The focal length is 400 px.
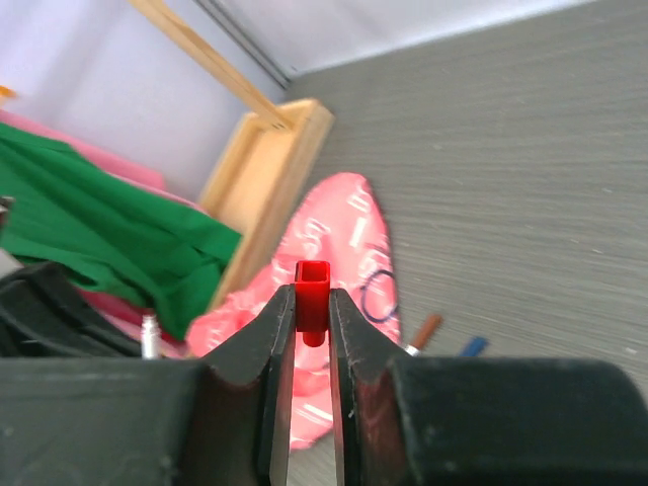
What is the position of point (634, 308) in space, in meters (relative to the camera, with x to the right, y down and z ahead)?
(0.259, 0.050, 0.322)

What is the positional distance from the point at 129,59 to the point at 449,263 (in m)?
0.70

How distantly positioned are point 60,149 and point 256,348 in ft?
2.11

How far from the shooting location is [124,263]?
22.02 inches

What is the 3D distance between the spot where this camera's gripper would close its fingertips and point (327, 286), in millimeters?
17

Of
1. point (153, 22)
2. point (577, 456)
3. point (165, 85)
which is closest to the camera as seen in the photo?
point (577, 456)

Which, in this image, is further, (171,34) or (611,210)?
(171,34)

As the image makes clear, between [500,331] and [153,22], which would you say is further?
[153,22]

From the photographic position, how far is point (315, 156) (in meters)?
0.72

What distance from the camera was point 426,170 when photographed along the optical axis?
53.3 centimetres

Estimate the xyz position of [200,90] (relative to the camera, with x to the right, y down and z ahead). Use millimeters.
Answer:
(-252, -336, 846)

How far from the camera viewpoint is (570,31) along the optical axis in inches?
19.08

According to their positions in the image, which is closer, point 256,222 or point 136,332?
point 136,332

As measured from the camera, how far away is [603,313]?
1.096ft

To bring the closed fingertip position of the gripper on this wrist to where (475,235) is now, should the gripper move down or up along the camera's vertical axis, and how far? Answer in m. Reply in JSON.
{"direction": "up", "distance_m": 0.031}

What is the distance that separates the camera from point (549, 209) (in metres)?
0.40

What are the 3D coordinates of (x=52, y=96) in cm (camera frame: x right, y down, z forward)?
(-46.0, -26.1, 67.9)

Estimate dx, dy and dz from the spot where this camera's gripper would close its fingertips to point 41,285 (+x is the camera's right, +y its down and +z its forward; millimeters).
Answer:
(-185, 7, 116)

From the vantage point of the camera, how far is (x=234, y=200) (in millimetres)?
823

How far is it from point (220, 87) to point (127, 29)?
0.670 feet

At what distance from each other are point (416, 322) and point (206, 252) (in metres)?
0.41

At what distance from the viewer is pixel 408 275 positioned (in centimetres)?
47.8

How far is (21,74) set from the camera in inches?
25.51

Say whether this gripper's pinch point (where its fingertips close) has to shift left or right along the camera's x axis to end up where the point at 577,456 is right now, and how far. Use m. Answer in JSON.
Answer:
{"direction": "right", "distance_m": 0.021}

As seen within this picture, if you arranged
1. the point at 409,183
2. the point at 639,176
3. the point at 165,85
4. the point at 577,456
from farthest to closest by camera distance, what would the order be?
the point at 165,85 → the point at 409,183 → the point at 639,176 → the point at 577,456

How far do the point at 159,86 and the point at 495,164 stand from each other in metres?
0.66

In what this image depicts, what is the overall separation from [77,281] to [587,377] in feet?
1.76
